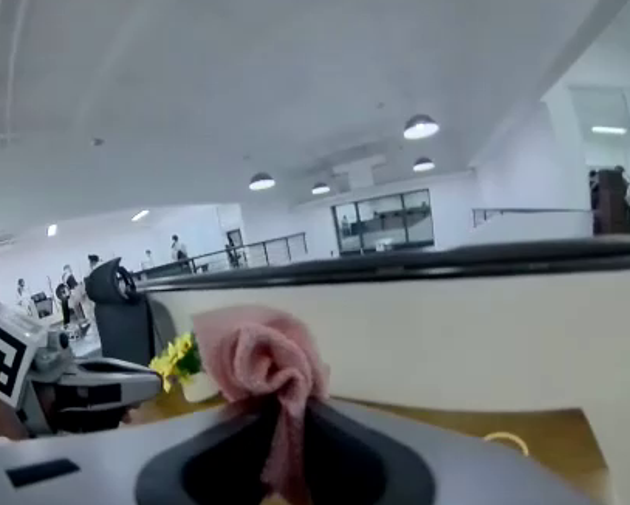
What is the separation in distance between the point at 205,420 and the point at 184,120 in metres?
4.594

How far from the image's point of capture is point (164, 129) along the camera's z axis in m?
3.422

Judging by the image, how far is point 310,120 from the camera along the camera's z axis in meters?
4.256

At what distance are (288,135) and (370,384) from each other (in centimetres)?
505.4

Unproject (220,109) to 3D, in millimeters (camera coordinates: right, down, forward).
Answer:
(-1506, -2410, 3422)

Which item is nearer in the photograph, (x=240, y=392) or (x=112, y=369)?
(x=240, y=392)

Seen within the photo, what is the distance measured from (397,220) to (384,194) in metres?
0.832

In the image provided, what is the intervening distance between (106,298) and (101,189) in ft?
11.991

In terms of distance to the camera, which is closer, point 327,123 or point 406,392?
point 406,392

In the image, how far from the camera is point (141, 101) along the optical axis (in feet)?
8.641

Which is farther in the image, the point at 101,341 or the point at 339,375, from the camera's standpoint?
the point at 101,341

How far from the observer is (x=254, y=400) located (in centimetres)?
8.7

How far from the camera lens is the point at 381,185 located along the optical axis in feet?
21.707

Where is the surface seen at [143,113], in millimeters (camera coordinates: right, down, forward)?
(-2611, -2256, 2873)

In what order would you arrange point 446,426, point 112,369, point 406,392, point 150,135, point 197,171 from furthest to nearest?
point 197,171 → point 150,135 → point 406,392 → point 446,426 → point 112,369

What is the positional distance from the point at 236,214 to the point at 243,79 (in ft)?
12.106

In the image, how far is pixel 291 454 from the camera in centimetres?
8.7

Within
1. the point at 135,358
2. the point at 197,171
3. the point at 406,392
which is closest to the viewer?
the point at 406,392

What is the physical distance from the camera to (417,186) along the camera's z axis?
6226 mm

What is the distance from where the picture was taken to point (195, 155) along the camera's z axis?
4151 millimetres

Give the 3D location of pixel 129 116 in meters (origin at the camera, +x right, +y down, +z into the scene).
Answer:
(-2.837, -2.227, 2.804)

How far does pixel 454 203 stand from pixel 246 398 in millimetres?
7009

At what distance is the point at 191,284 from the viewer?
2.176 ft
